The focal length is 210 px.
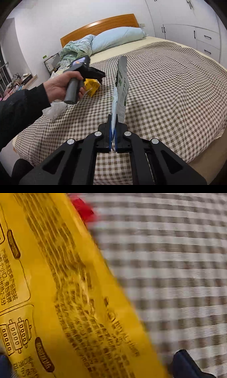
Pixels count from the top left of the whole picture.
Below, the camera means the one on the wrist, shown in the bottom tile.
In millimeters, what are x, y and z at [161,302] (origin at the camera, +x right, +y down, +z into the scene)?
(30, 10, 124)

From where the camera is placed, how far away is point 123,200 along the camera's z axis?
153 mm

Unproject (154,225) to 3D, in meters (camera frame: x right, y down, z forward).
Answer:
(0.031, -0.044, 0.146)

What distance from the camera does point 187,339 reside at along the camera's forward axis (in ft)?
0.383

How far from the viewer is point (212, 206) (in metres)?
0.164

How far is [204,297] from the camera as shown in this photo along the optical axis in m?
0.127

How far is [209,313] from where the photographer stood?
124 mm

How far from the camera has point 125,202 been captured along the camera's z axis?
15.2cm

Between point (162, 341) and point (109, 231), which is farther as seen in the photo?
point (109, 231)

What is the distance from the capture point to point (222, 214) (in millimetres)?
161

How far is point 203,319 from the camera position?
12.2cm

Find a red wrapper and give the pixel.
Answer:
(81, 206)

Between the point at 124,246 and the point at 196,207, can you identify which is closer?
the point at 124,246

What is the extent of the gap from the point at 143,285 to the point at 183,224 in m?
0.066

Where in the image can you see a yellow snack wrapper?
(66, 306)

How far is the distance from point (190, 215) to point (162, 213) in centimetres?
2.6

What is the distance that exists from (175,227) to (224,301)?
2.57 inches

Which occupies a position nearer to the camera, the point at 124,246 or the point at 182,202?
the point at 124,246

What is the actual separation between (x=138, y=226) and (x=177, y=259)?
3.7cm
